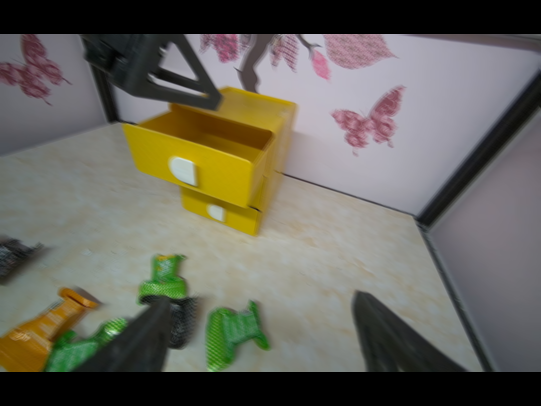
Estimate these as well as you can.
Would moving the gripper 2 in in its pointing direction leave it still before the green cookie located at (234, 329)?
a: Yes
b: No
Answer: a
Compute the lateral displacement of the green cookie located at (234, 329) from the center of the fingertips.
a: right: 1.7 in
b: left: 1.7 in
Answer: b
